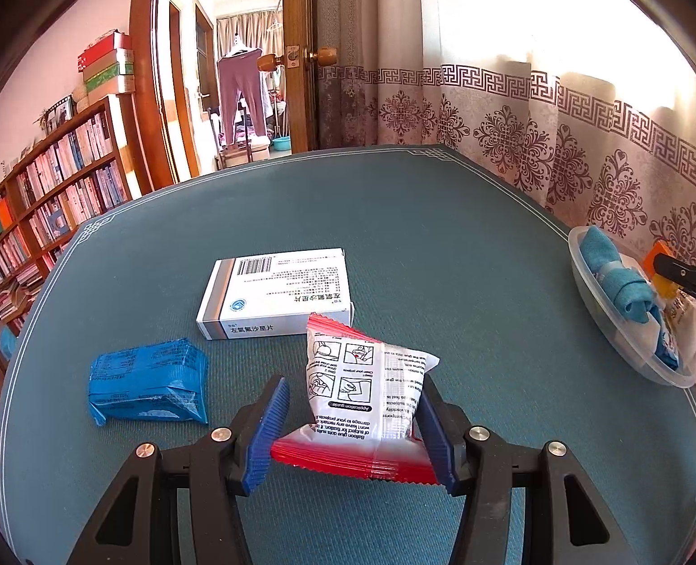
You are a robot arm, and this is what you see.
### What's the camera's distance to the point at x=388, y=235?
Around 261 millimetres

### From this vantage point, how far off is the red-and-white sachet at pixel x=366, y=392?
Around 96 millimetres

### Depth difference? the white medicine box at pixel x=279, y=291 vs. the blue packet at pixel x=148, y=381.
Around 55 millimetres

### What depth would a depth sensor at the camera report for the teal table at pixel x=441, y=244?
Around 252 millimetres

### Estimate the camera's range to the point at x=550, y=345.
Around 162 millimetres

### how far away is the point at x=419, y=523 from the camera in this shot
Around 90 millimetres

